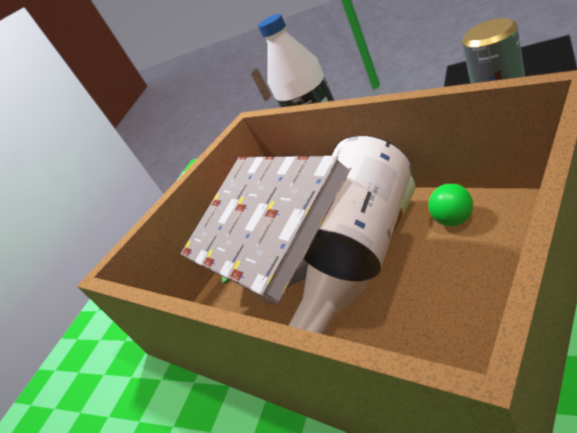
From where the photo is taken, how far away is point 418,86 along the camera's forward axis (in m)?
2.710

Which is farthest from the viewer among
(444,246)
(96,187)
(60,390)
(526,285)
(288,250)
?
(96,187)

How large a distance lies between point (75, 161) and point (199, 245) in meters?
0.486

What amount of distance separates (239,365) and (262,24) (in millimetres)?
377

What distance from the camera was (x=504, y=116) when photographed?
1.401 ft

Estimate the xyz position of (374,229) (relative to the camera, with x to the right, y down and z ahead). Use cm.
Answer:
(6.7, 1.0, 36.5)

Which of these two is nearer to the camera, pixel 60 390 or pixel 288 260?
pixel 288 260

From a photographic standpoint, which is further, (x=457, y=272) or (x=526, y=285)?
(x=457, y=272)

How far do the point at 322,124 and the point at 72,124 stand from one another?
0.512 metres

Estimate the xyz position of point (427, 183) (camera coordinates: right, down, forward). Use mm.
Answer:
(158, -37, 531)

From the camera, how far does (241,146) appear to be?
0.611 m

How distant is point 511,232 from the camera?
0.437 metres

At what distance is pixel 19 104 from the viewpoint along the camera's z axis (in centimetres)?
75.7

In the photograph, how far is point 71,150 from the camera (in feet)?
2.719

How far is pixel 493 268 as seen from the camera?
1.364 feet

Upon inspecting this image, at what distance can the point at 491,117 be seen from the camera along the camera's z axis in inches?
17.09

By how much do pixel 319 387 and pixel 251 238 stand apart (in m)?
0.133
